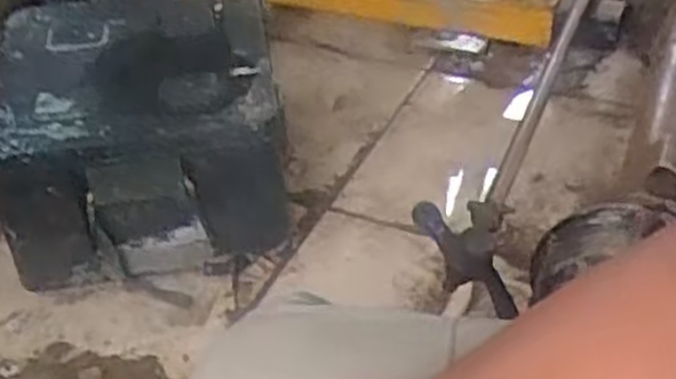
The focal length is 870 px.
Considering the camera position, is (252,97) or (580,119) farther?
(580,119)

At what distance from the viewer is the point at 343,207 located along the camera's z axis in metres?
1.234

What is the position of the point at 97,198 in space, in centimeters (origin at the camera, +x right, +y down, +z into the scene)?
(-28.8, 1.0, 104.5)

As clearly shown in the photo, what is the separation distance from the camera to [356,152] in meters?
1.341

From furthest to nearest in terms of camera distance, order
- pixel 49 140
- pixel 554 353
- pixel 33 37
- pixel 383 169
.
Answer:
pixel 383 169, pixel 33 37, pixel 49 140, pixel 554 353

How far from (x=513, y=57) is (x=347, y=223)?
18.24 inches

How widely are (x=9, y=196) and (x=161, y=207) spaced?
0.177 meters

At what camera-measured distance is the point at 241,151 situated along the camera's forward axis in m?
1.033

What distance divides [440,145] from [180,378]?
62.2 cm

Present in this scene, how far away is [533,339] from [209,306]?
2.666ft

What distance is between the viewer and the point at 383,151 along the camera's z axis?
51.85 inches

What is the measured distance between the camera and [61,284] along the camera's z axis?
111.1 cm

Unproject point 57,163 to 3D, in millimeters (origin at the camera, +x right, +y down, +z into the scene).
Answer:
(-320, -29, 997)

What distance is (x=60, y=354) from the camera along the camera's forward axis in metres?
1.046

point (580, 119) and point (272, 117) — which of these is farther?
point (580, 119)

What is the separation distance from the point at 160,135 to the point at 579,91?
0.716 meters

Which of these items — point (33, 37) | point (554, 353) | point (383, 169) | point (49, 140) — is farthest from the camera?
point (383, 169)

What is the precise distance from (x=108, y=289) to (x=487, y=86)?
0.719 m

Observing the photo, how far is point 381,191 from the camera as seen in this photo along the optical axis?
1.269 metres

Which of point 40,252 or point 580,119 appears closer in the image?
point 40,252

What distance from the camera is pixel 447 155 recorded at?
145.1 centimetres

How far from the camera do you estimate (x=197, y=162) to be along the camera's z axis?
103.7 cm

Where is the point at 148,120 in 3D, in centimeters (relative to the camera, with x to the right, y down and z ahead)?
(-22.3, -8.1, 102.4)
